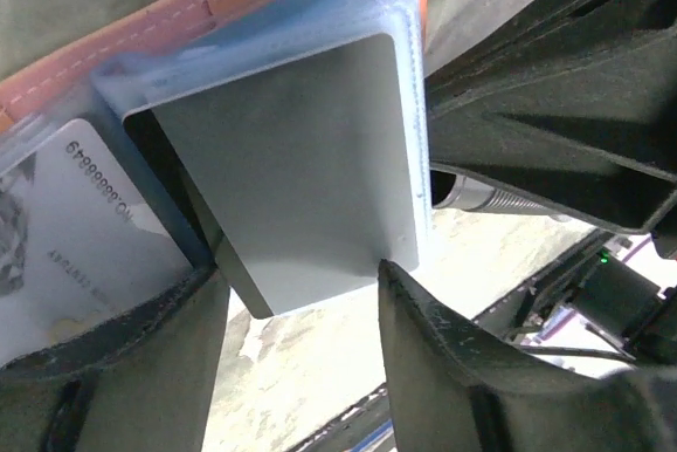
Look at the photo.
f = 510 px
Does the direction the gripper faces take it within 2 centimetres of the grey credit card at (x=287, y=138)? No.
What lateral offset do the fingertips have to make up to be aligned with the pale printed credit card at (x=52, y=253)? Measure in centimeters. Use signs: + is right. -5.0
Find the distance between the pale printed credit card at (x=52, y=253) and the camera. Measure in centimeters. 10.4
